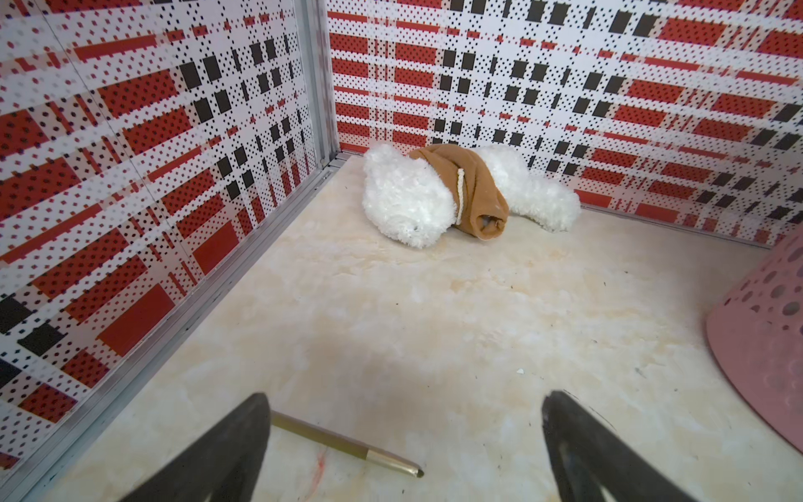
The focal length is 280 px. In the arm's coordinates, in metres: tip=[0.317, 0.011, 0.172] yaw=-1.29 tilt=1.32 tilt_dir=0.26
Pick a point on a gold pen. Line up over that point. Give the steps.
Gold pen: at (347, 445)
Where the gripper would land: below the picture
Error right in the picture ≈ -0.033 m
Error up in the picture ≈ 0.033 m
Picture right, in the arm's axes = (cos(yaw), sin(yaw)) = (cos(-1.29), sin(-1.29)) = (0.277, -0.961)
Picture up, in the arm's axes = (-sin(yaw), cos(yaw)) = (0.961, 0.277)
Move = error right · picture right + error up · picture up = -0.033 · (0.277, -0.961) + 0.033 · (0.961, 0.277) = (0.023, 0.041) m
Target = tip + move = (0.317, 0.011) + (0.023, 0.041) = (0.340, 0.052) m
Distance to move = √(0.023² + 0.041²) = 0.047 m
Already lined up (within 0.02 m)? 0.047 ≥ 0.02, so no
